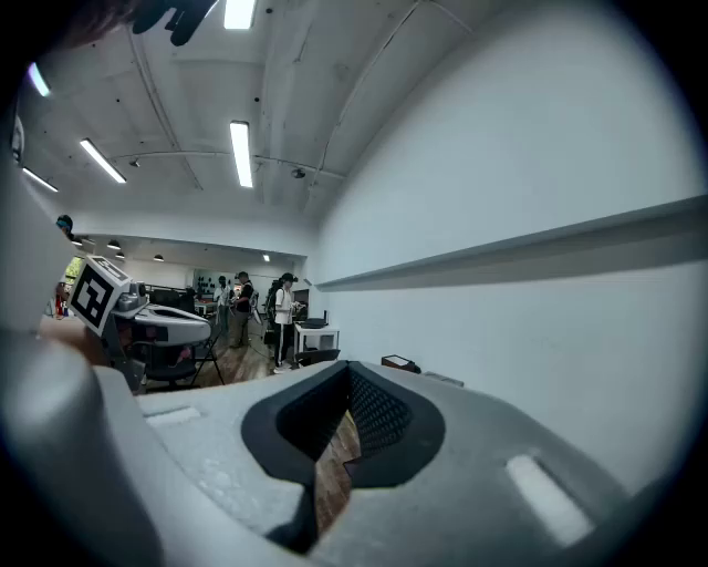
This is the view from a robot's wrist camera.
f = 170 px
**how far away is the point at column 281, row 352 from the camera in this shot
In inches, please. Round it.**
98in.

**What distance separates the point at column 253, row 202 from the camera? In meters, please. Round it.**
3.03m.

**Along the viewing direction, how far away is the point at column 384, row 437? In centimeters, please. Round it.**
6cm.

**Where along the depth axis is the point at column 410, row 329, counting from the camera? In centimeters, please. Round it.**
118cm.

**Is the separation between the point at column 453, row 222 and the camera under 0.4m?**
Nope.

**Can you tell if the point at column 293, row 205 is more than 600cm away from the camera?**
Nope.

